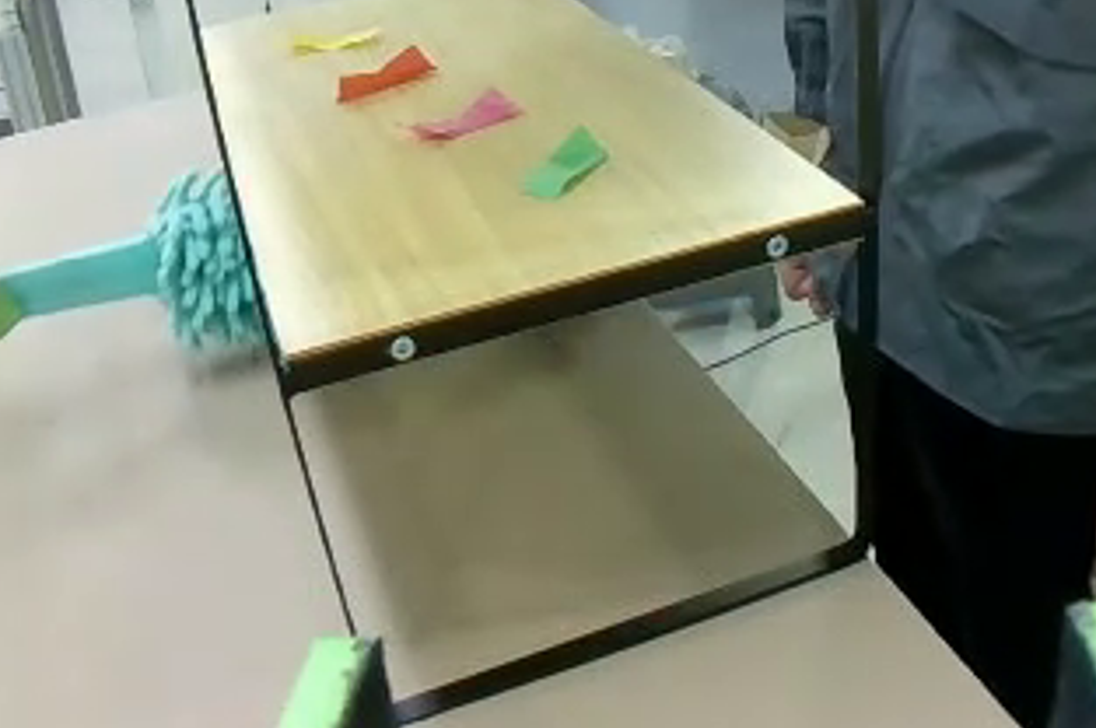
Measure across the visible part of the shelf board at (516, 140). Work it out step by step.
Actual size ≈ 19.9 cm
Edge pixels: (241, 213), (705, 91)
Apparent size = √((705 - 241)² + (213 - 91)²) = 480 px
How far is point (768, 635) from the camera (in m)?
0.48
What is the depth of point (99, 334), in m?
0.71
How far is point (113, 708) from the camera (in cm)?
45.2
